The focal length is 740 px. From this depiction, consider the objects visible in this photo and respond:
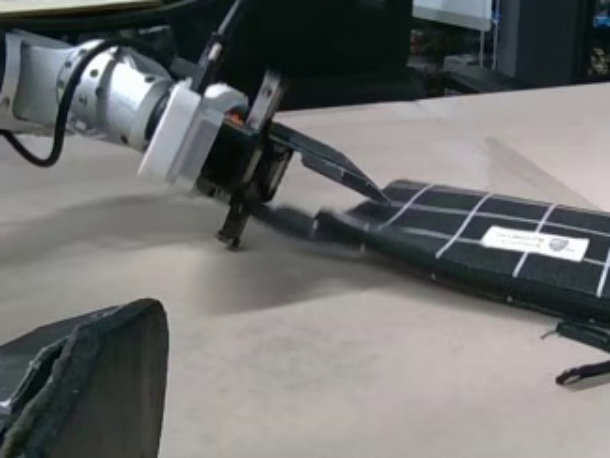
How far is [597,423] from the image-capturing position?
0.909ft

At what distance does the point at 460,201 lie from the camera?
0.435 metres

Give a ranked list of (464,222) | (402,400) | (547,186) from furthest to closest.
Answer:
(547,186)
(464,222)
(402,400)

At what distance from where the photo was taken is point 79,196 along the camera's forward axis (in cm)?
53.7

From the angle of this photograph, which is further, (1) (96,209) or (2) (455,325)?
(1) (96,209)

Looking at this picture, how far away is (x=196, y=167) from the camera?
1.227 feet

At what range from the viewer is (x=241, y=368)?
1.082 feet

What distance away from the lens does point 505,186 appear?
1.682 ft

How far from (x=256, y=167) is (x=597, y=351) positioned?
0.669 feet

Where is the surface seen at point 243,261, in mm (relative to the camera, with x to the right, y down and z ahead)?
(-35, 19, 426)

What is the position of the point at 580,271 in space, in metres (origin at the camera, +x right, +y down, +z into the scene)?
(0.134, 0.021, 0.353)

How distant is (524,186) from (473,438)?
10.82 inches

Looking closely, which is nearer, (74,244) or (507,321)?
(507,321)

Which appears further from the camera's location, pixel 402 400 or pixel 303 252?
pixel 303 252

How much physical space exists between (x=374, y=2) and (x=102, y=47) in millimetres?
778

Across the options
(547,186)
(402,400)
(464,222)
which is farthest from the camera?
(547,186)

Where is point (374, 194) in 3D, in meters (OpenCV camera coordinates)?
(0.041, -0.020, 0.435)

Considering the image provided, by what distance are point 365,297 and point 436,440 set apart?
0.116 metres

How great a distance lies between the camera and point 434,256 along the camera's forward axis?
37.7cm

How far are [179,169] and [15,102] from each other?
14.2cm

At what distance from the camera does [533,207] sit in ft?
1.388

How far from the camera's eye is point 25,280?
1.380ft

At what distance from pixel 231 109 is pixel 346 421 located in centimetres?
18.0
